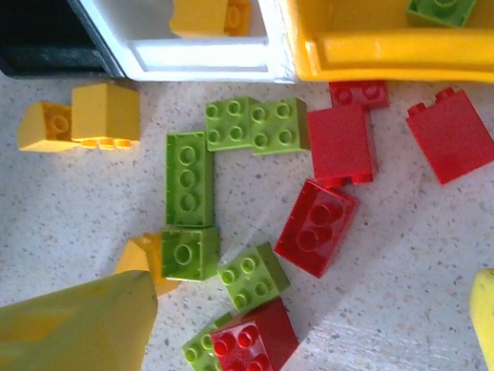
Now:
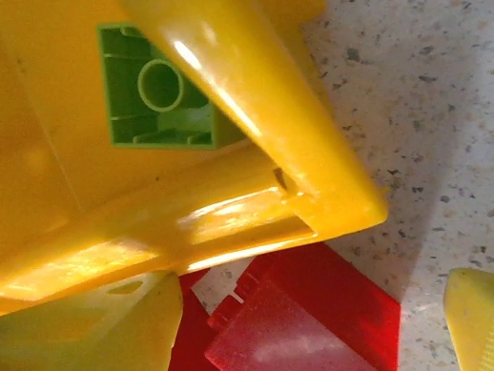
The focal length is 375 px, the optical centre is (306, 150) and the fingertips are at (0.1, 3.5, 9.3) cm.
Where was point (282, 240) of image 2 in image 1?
[480, 72]
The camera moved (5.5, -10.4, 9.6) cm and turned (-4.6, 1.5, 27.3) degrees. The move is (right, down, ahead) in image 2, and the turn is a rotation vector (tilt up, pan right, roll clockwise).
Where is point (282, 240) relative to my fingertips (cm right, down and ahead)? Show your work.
In image 1: (480, 72)
Lens distortion: small
Without the rotation = (480, 72) rotated by (4.6, -1.5, -27.3) degrees = (410, -29)
Shift in y = -29 - 240 = -269 px
Pixels from centre = -29 - 150 = -179 px
Depth = (focal length × move down - pixels from centre × move ahead) / shift = (375 × (-10.4) - (-179) × 9.6) / (-269) = (-3900 - (-1718.4)) / (-269) = -2181.6 / (-269) = 8.1 cm
Right of the camera = (x - centre x) × depth / focal length = (282 - 306) × 8.1 / 375 = -0.5 cm
Down from the camera = (y - centre y) × depth / focal length = (240 - 150) × 8.1 / 375 = 1.9 cm
From the fingertips = (right, down, depth) - fingertips = (-0.5, 1.9, 8.1) - (0.1, 3.5, 9.3) = (-0.6, -1.6, -1.2) cm
Between the fingers? no
